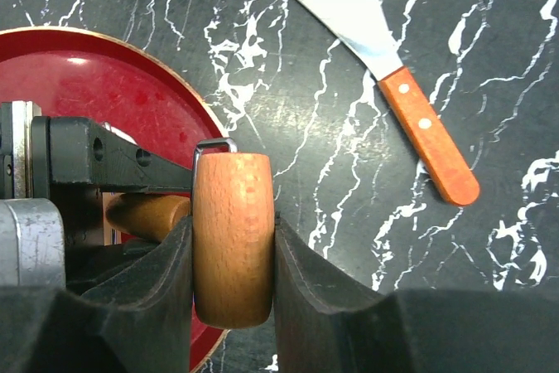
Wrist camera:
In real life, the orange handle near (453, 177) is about 11.4 cm long.
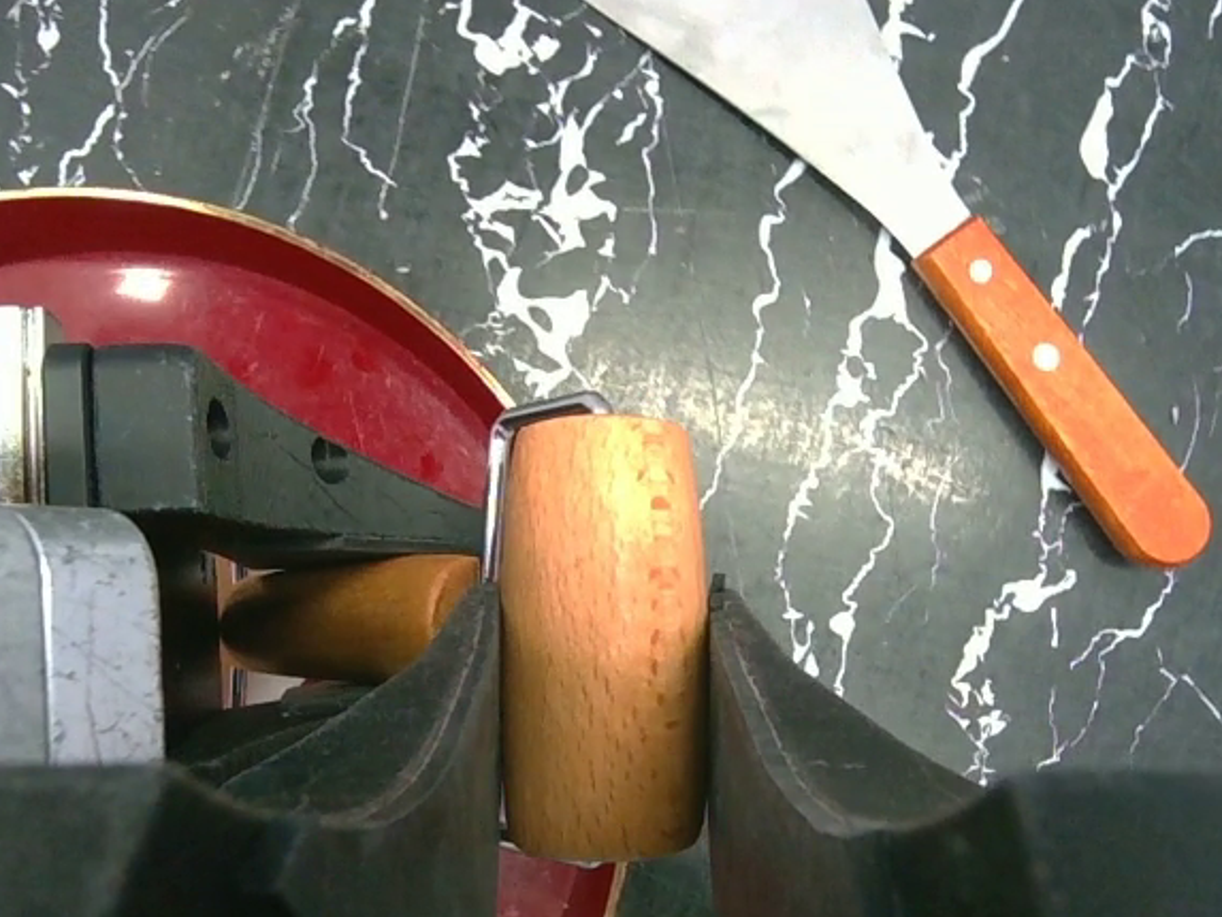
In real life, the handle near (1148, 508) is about 11.3 cm long.
